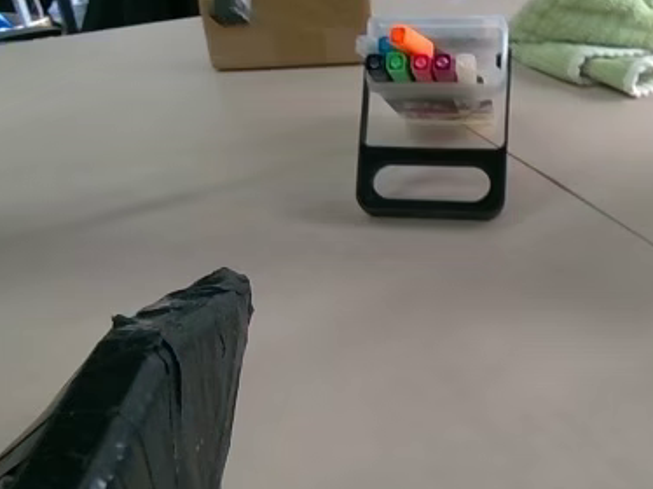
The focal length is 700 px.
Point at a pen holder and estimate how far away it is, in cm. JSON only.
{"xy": [428, 128], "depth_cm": 39.7}
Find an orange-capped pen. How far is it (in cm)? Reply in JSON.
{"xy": [407, 41], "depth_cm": 32.1}
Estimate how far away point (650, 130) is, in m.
0.440
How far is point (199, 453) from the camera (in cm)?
7.8
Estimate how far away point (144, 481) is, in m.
0.062
